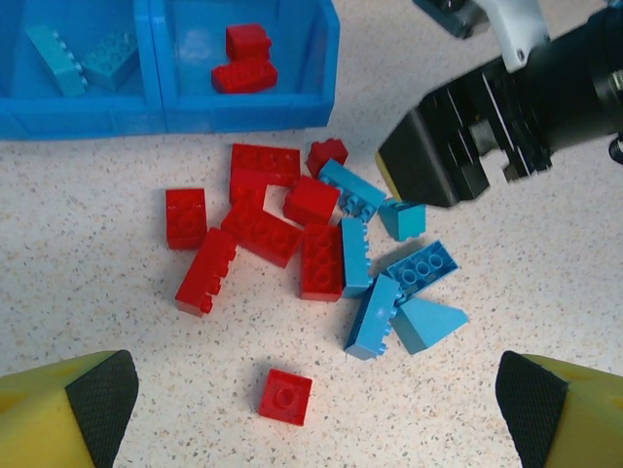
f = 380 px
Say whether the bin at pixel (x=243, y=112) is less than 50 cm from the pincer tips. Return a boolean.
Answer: true
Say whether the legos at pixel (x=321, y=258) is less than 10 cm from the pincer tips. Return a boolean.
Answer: false
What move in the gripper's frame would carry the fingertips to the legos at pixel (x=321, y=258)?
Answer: 0.3 cm to the right, 9.1 cm down, 20.8 cm forward
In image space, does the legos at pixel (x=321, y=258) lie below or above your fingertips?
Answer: above
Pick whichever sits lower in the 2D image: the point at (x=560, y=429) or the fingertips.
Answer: the point at (x=560, y=429)
